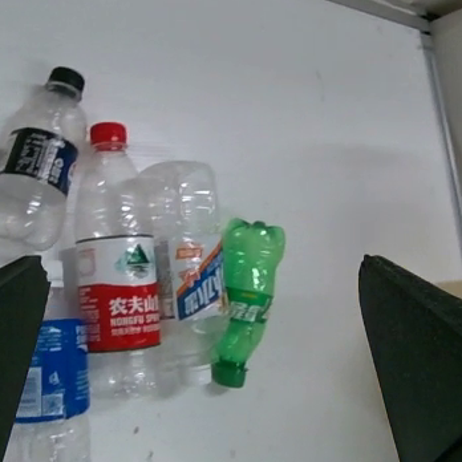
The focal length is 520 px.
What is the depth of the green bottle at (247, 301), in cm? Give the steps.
Physical size: about 15.8 cm
Edges: (240, 386), (255, 222)
Apparent size = sqrt((255 - 240)^2 + (386 - 222)^2) = 165 px
Depth = focal length * physical size / apparent size = 520 * 15.8 / 165 = 49.8 cm
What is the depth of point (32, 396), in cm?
35.6
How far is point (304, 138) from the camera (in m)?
0.642
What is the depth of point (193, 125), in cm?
54.9
